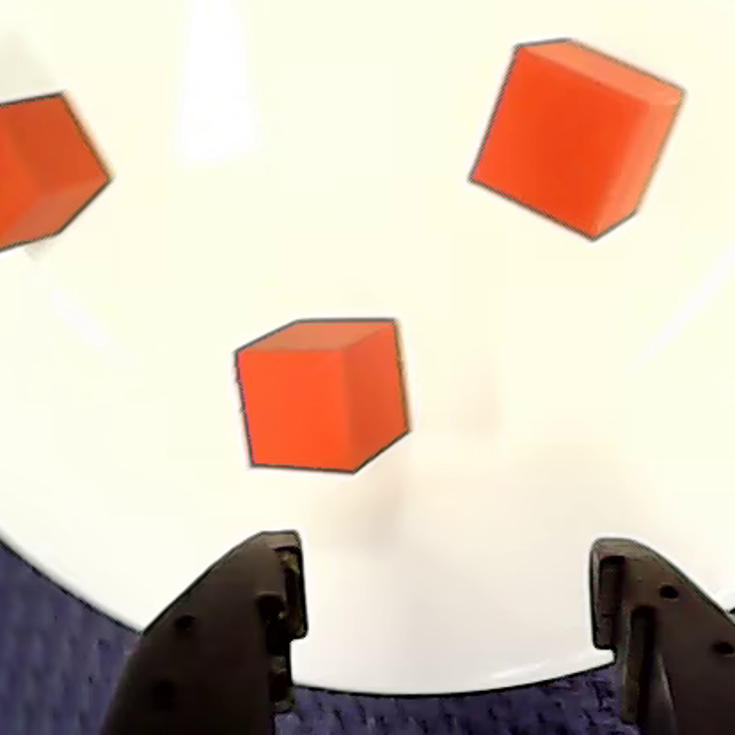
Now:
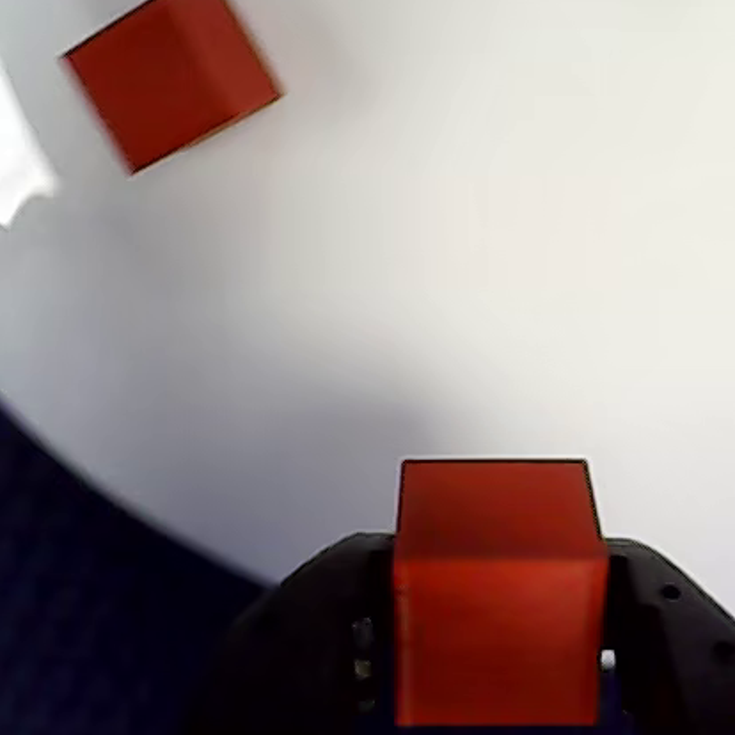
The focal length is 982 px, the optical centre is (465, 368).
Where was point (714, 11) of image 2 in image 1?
[394, 51]
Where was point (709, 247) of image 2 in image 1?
[437, 270]
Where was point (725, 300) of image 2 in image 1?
[463, 318]
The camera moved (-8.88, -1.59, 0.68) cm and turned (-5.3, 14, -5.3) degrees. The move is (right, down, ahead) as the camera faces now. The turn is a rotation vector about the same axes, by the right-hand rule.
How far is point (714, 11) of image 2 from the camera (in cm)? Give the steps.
In image 1: (394, 51)
Lens distortion: too large to triangulate
Depth by eye ~ 15.0 cm
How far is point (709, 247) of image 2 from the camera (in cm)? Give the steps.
In image 1: (437, 270)
Lens distortion: too large to triangulate
Depth by eye ~ 16.5 cm
